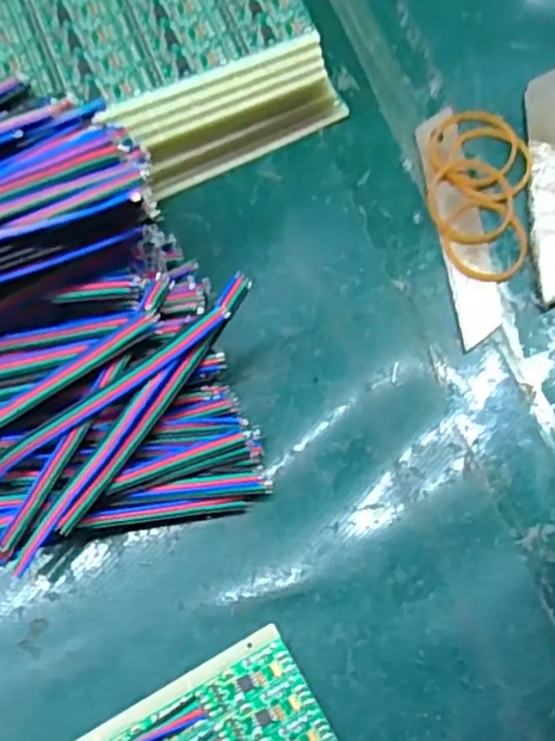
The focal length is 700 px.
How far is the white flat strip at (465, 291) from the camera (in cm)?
26.5
